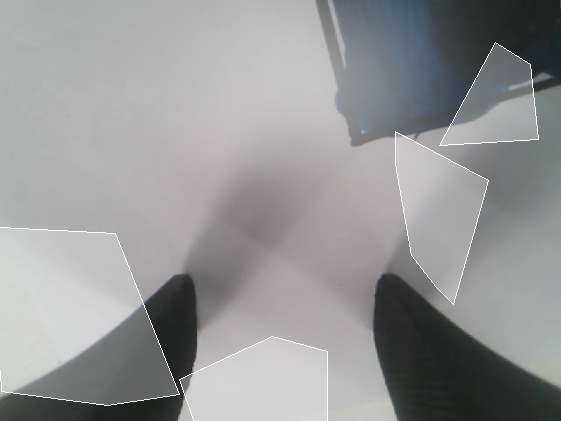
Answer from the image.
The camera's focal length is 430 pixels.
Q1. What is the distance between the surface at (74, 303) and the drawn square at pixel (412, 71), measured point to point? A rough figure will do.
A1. 108 mm.

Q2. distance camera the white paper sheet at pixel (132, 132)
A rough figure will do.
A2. 112 mm.

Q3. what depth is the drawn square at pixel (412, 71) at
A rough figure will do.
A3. 101 mm.

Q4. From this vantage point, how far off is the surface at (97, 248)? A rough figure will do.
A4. 119 mm.

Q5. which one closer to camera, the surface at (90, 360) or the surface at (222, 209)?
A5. The surface at (90, 360).

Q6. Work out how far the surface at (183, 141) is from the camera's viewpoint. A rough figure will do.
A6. 113 mm.

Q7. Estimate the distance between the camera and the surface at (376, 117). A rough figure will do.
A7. 107 mm.

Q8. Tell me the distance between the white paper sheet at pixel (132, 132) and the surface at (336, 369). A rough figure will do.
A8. 87 mm.

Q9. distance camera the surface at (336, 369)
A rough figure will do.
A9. 124 mm.

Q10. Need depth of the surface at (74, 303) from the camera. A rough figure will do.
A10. 122 mm.

